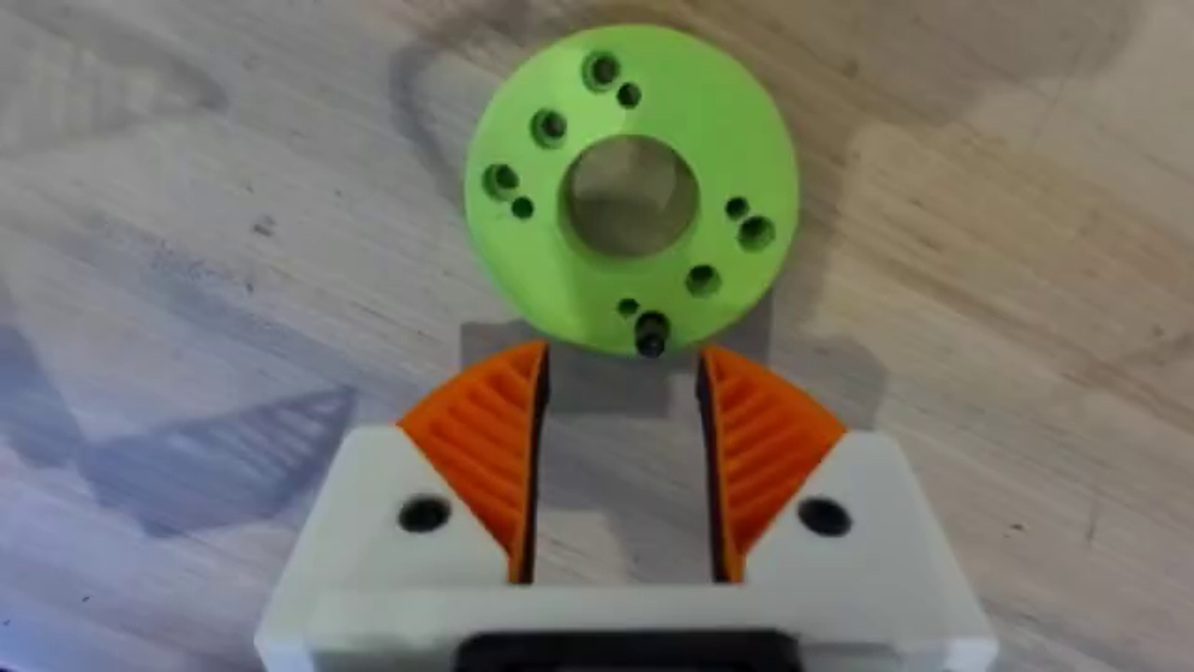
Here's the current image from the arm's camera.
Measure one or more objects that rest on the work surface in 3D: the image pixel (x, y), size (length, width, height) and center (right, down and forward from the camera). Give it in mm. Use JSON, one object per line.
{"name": "green plastic ring", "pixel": [590, 86], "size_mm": [86, 86, 19], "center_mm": [9, -38, 189]}

